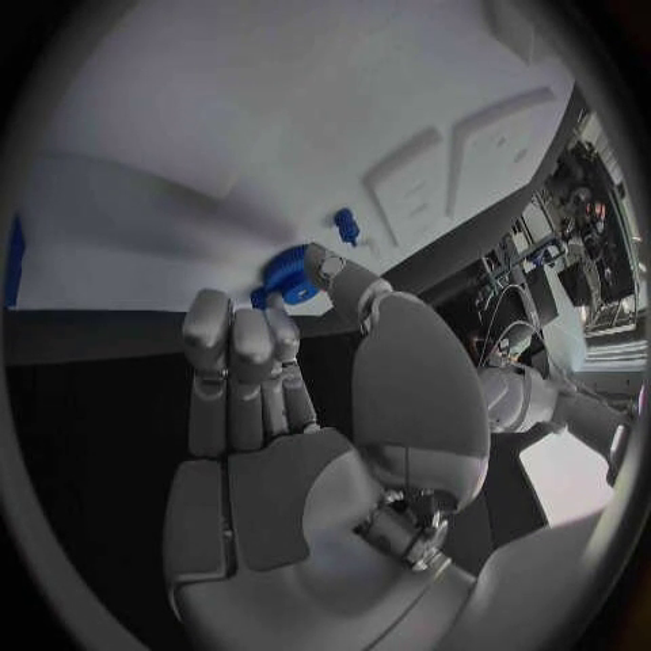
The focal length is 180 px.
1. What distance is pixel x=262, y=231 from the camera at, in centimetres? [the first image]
About 10.4 centimetres
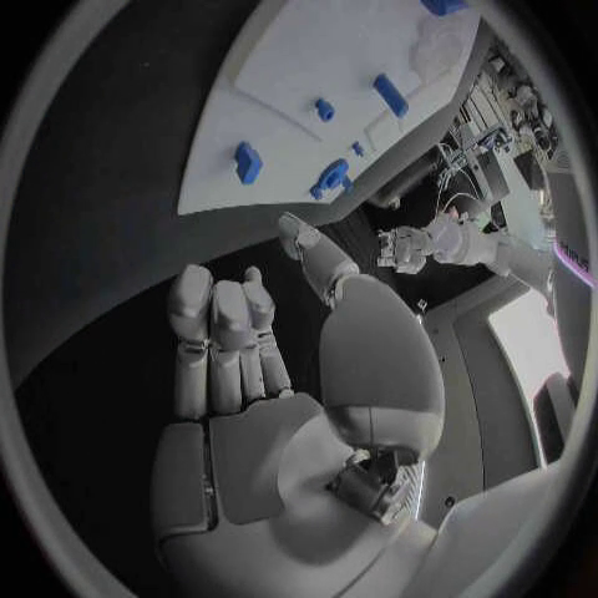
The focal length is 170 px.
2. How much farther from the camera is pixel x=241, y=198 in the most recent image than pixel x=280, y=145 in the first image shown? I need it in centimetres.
12.8 centimetres
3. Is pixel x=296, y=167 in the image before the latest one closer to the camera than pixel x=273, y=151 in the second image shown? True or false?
True
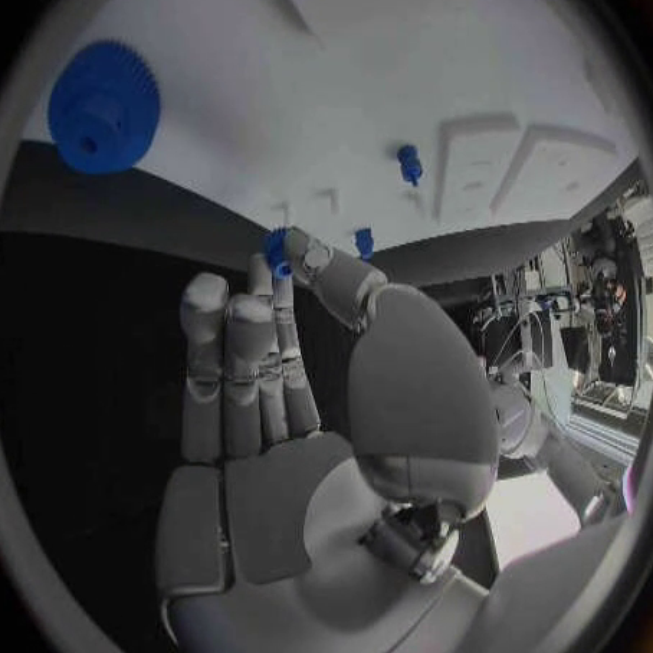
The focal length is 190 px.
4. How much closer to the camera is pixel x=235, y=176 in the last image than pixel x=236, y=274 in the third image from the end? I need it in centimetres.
2.5 centimetres
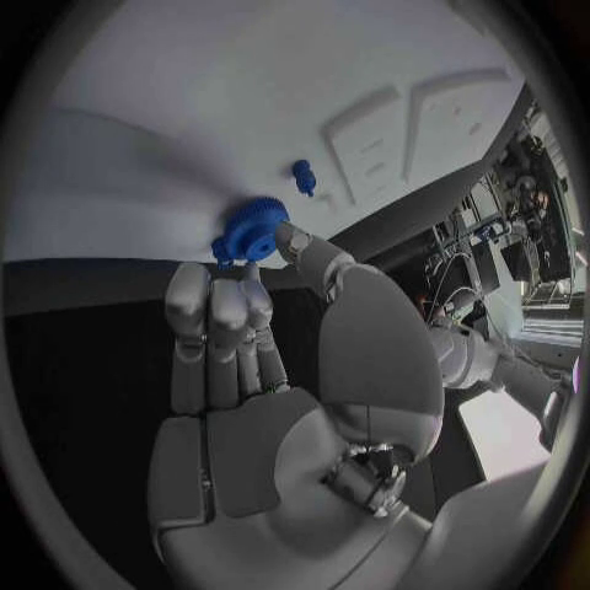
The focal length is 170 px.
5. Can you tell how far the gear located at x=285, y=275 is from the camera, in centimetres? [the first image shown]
About 13.9 centimetres
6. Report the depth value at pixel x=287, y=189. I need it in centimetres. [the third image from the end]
About 24.0 centimetres
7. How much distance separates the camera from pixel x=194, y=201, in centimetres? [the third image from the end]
About 14.0 centimetres
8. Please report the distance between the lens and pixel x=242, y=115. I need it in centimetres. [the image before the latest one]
About 6.8 centimetres
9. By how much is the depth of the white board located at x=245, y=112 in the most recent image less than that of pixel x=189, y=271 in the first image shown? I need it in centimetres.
4.4 centimetres
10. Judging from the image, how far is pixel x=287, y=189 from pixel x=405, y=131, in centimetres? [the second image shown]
About 29.1 centimetres
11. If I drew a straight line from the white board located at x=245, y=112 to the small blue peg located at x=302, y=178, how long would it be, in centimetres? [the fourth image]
About 5.1 centimetres
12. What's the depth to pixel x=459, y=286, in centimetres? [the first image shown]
About 110.2 centimetres
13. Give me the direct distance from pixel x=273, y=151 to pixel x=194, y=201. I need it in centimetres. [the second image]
About 9.0 centimetres
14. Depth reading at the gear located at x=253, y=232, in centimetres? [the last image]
About 12.7 centimetres
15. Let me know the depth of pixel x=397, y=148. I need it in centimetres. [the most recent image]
About 9.7 centimetres
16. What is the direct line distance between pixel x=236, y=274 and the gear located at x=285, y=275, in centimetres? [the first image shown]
About 3.8 centimetres
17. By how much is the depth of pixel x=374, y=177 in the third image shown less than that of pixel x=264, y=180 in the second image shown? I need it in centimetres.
5.9 centimetres
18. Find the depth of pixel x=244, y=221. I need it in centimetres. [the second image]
About 25.8 centimetres
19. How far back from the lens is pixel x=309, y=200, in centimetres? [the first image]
About 9.8 centimetres
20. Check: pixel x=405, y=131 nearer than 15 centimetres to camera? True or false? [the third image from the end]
False
